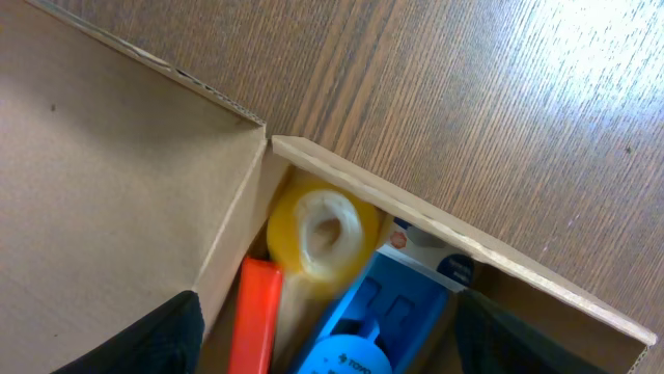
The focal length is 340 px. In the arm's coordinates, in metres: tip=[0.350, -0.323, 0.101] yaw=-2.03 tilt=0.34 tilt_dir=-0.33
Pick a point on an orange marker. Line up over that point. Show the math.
Orange marker: pixel (254, 317)
Where the gripper would land: (338, 228)
Gap right in the image ≈ -0.042 m
Gap up in the image ≈ -0.044 m
Image right, in the arm's axes = (cos(yaw), sin(yaw)) = (cos(-2.03), sin(-2.03)) = (-0.443, -0.896)
Image up, in the arm's axes = (-sin(yaw), cos(yaw)) = (0.896, -0.443)
Move = gap right × image right + gap up × image up = -0.042 × (-0.443, -0.896) + (-0.044) × (0.896, -0.443) = (-0.021, 0.057) m
New position = tip + move = (0.350, -0.323) + (-0.021, 0.057) = (0.329, -0.266) m
Length of the move = √((-0.021)² + 0.057²) = 0.061 m
Lined up already (within 0.02 m)? 0.061 ≥ 0.02, so no
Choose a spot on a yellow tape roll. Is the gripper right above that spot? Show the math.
Yellow tape roll: pixel (322, 231)
Where the gripper would land: (338, 228)
Gap right in the image ≈ -0.009 m
Gap up in the image ≈ -0.003 m
Image right, in the arm's axes = (cos(yaw), sin(yaw)) = (cos(-2.03), sin(-2.03)) = (-0.443, -0.896)
Image up, in the arm's axes = (-sin(yaw), cos(yaw)) = (0.896, -0.443)
Move = gap right × image right + gap up × image up = -0.009 × (-0.443, -0.896) + (-0.003) × (0.896, -0.443) = (0.001, 0.009) m
New position = tip + move = (0.350, -0.323) + (0.001, 0.009) = (0.351, -0.314) m
Length of the move = √(0.001² + 0.009²) = 0.009 m
Lined up (within 0.02 m)? 0.009 < 0.02, so yes
